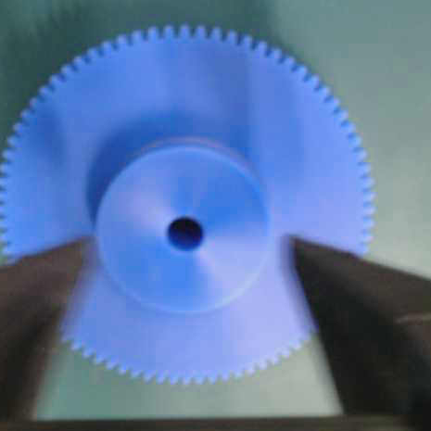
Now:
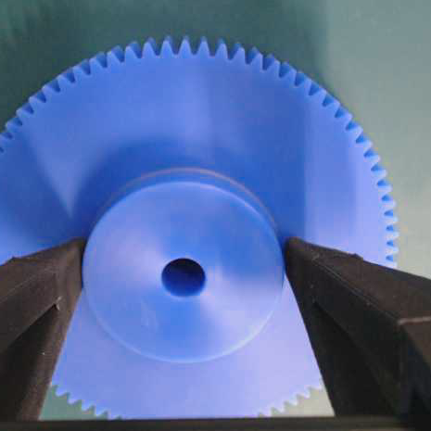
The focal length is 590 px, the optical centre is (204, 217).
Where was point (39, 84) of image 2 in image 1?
[58, 66]
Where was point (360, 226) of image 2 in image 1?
[340, 190]
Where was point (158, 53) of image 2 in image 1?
[161, 37]
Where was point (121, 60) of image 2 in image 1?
[130, 44]
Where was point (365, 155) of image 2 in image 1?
[342, 124]
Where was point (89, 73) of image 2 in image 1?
[102, 55]
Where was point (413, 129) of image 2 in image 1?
[386, 105]
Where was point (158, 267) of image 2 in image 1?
[163, 224]
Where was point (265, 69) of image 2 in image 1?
[254, 50]
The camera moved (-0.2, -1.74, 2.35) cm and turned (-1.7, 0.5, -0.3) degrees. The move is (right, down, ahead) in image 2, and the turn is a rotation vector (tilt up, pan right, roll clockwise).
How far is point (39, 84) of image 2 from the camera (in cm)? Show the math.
Same point in image 1: (58, 66)
Lens distortion: small
Without the rotation = (58, 66) rotated by (1.7, -0.5, 0.3) degrees = (52, 46)
Parallax in y = 46 - 84 = -38 px
Pixels from centre = 46 - 217 = -171 px
Depth = (focal length * move down - pixels from centre * move ahead) / parallax = (590 * (-1.74) - (-171) * 2.35) / (-38) = (-1026.6 - (-401.85)) / (-38) = -624.75 / (-38) = 16.4 cm
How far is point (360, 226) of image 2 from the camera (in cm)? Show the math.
Same point in image 1: (340, 190)
Lens distortion: small
Without the rotation = (340, 190) rotated by (1.7, -0.5, 0.3) degrees = (335, 173)
Parallax in y = 173 - 226 = -53 px
Pixels from centre = 173 - 217 = -44 px
Depth = (focal length * move down - pixels from centre * move ahead) / parallax = (590 * (-1.74) - (-44) * 2.35) / (-53) = (-1026.6 - (-103.4)) / (-53) = -923.2 / (-53) = 17.4 cm
